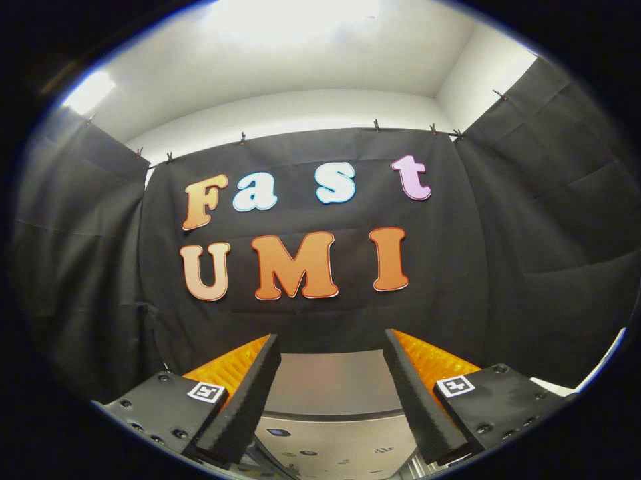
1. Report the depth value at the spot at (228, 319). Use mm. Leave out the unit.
923
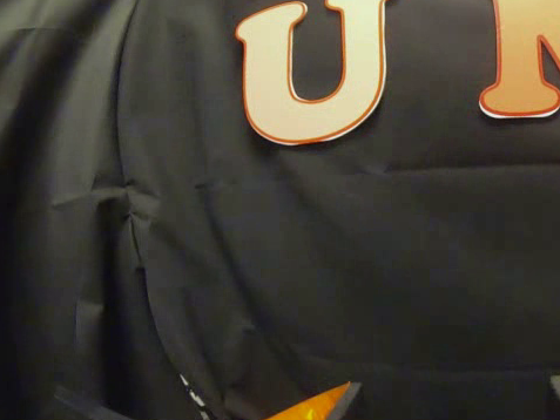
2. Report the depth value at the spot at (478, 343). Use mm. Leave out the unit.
542
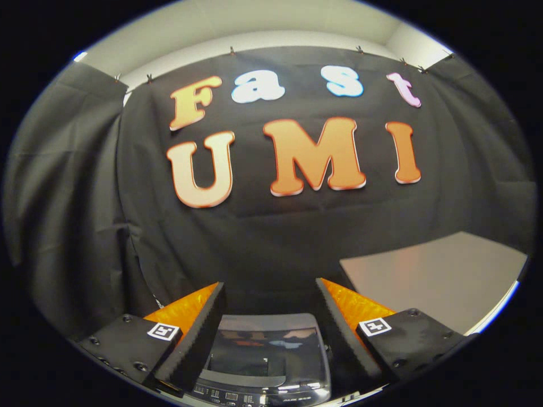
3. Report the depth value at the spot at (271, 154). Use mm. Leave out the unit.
705
